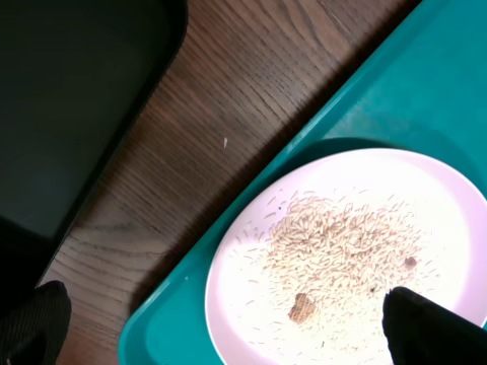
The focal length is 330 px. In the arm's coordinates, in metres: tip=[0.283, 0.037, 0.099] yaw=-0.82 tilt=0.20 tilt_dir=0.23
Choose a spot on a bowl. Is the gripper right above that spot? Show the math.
Bowl: at (393, 171)
Going straight down, the gripper lands at: (209, 189)
Gap right in the picture ~ 0.107 m
Gap up in the picture ~ 0.012 m
Picture right, in the arm's axes = (cos(yaw), sin(yaw)) = (cos(-0.82), sin(-0.82)) = (0.682, -0.731)
Picture up, in the arm's axes = (-sin(yaw), cos(yaw)) = (0.731, 0.682)
Move = gap right * picture right + gap up * picture up = 0.107 * (0.682, -0.731) + 0.012 * (0.731, 0.682) = (0.082, -0.070) m
Goal = tip + move = (0.283, 0.037) + (0.082, -0.070) = (0.365, -0.033) m
Length of the move = sqrt(0.082**2 + (-0.070)**2) = 0.108 m
Lined up (within 0.02 m)? 0.108 >= 0.02, so no
